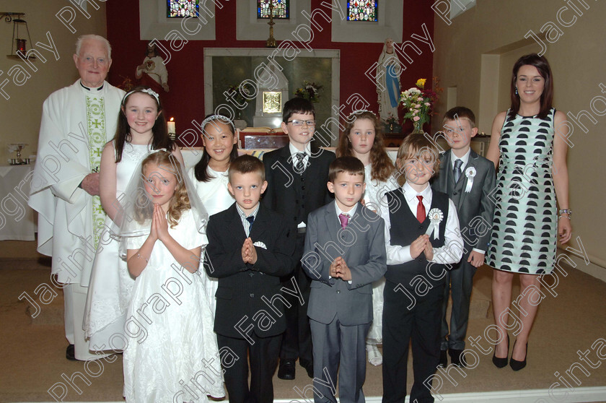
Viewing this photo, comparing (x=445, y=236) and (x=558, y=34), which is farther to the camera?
(x=558, y=34)

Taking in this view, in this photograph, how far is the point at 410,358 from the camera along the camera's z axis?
295 centimetres

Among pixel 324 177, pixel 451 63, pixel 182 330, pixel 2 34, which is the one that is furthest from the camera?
pixel 451 63

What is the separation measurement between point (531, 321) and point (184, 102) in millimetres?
9351

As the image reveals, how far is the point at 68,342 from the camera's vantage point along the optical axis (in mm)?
3043

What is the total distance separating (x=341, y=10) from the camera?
1056 centimetres

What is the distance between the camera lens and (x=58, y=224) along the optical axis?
2844mm

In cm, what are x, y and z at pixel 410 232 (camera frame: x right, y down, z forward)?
(53, 15, 223)

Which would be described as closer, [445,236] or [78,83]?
[445,236]

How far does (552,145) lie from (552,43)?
3.90 meters

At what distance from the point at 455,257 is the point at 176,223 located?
52.8 inches

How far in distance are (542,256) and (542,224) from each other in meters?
0.18

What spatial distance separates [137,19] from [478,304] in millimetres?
9766

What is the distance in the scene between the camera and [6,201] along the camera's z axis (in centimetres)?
559

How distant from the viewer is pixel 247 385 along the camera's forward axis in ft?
7.11

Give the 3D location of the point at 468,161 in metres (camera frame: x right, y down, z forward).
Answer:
(0.94, -0.23, 2.58)

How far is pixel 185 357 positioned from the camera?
213 cm

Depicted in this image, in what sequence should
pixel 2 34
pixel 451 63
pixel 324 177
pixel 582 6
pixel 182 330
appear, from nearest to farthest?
pixel 182 330
pixel 324 177
pixel 582 6
pixel 2 34
pixel 451 63

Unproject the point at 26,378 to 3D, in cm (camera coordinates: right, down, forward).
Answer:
(-160, 102, 263)

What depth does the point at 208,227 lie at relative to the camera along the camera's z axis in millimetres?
2105

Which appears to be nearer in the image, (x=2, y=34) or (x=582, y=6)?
(x=582, y=6)

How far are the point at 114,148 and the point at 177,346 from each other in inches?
42.0

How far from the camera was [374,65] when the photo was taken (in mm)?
10539
